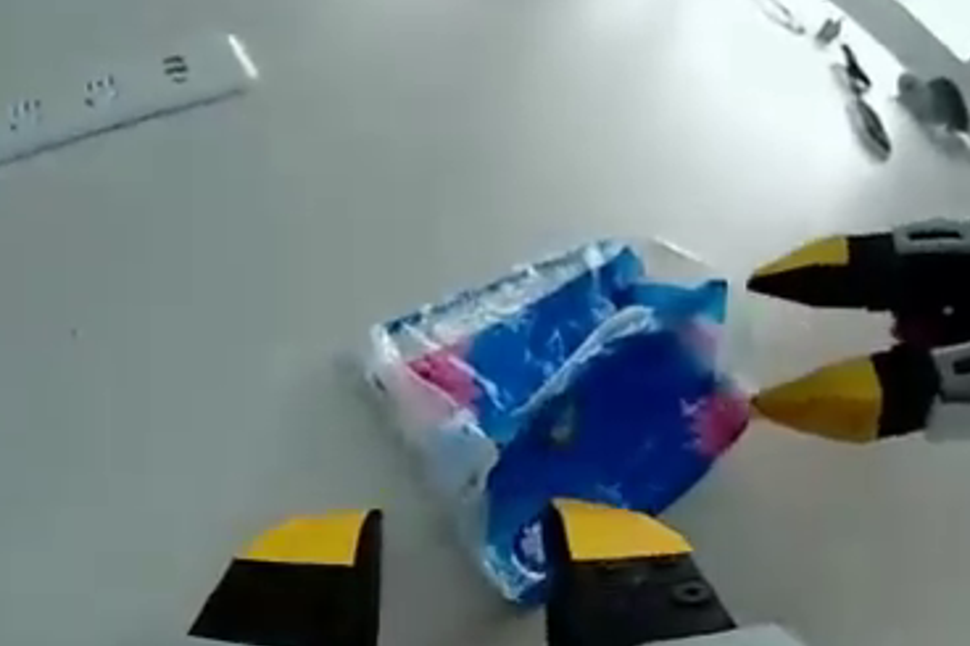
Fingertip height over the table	4.7 cm.
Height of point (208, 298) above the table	0.0 cm.
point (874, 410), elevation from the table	7.4 cm.
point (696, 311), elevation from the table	3.2 cm.
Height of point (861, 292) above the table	6.8 cm.
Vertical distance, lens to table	17.3 cm.
